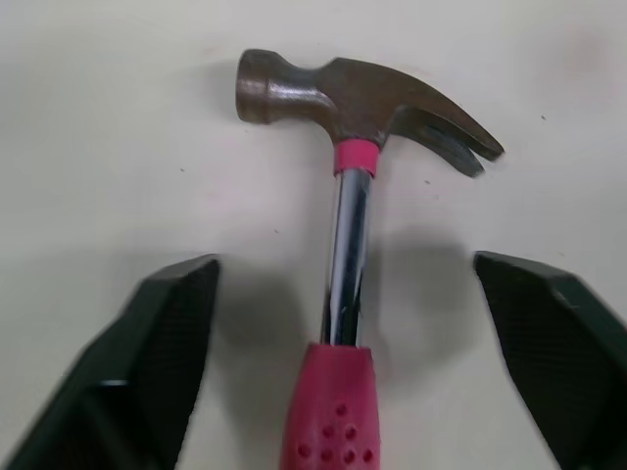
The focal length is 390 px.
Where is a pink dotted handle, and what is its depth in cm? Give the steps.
Location: (331, 426)
Edge pixels: (290, 407), (376, 407)
Apparent size = 376 - 290 = 86 px
True size ≈ 1.9 cm
Depth = focal length * true size / apparent size = 390 * 1.9 / 86 = 8.6 cm
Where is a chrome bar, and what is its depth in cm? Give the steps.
Location: (349, 240)
Edge pixels: (339, 344), (354, 169)
Apparent size = sqrt((354 - 339)^2 + (344 - 169)^2) = 176 px
True size ≈ 4.4 cm
Depth = focal length * true size / apparent size = 390 * 4.4 / 176 = 9.8 cm
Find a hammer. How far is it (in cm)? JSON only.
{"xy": [362, 102], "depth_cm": 10.1}
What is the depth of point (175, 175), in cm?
10.6
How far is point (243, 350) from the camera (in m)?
0.10
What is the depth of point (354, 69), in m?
0.10
